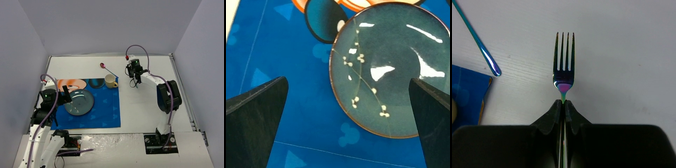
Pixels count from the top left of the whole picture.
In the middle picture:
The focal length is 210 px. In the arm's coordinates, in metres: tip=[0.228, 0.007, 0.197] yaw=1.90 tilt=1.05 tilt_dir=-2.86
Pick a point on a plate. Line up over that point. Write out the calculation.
Plate: at (396, 68)
Going straight down, the gripper lands at: (343, 87)
Error right in the picture ~ 0.088 m
Error up in the picture ~ 0.034 m
Picture right, in the arm's axes = (cos(yaw), sin(yaw)) = (cos(1.90), sin(1.90)) = (-0.323, 0.946)
Picture up, in the arm's axes = (-sin(yaw), cos(yaw)) = (-0.946, -0.323)
Move = error right * picture right + error up * picture up = 0.088 * (-0.323, 0.946) + 0.034 * (-0.946, -0.323) = (-0.061, 0.072) m
New position = tip + move = (0.228, 0.007) + (-0.061, 0.072) = (0.167, 0.079) m
Distance to move = sqrt((-0.061)**2 + 0.072**2) = 0.094 m
Lined up to begin with (within 0.02 m)? 0.094 >= 0.02, so no
